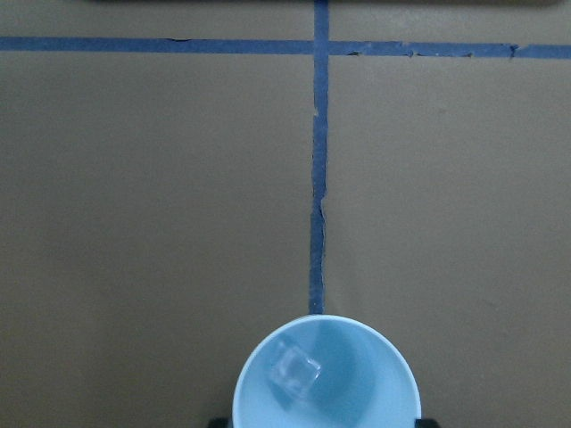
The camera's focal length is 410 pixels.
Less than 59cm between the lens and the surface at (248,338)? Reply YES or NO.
YES.
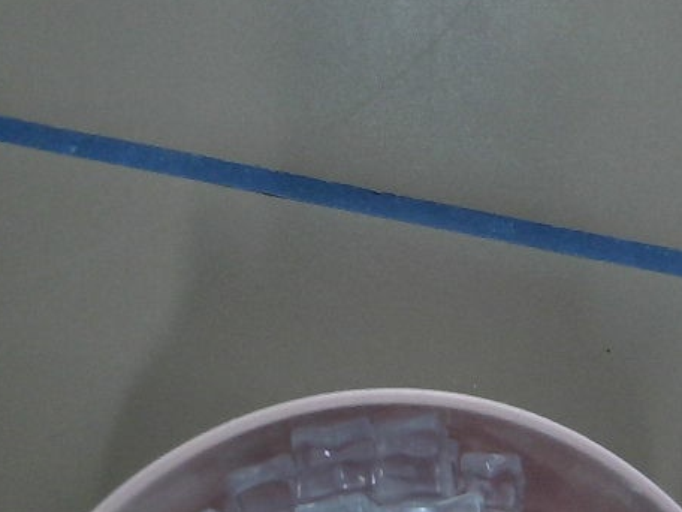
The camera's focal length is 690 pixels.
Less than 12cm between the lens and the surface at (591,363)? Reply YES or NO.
NO.
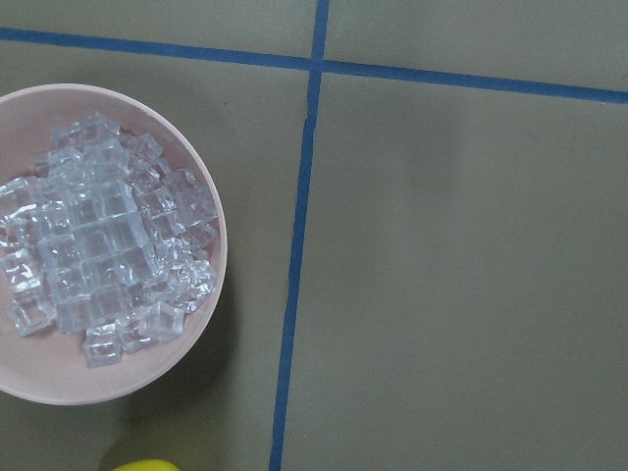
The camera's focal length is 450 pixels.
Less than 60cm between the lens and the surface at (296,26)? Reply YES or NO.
YES.
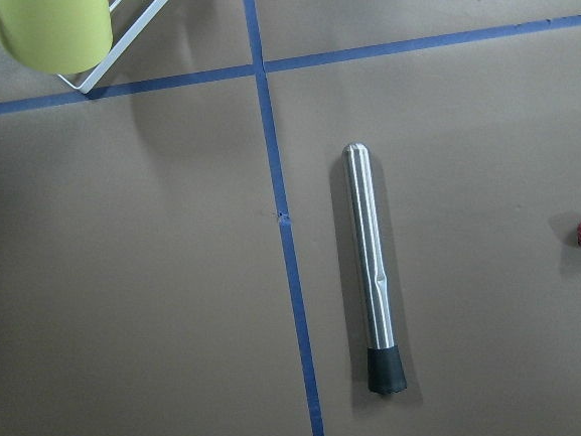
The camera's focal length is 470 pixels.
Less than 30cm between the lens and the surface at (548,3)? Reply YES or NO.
NO.
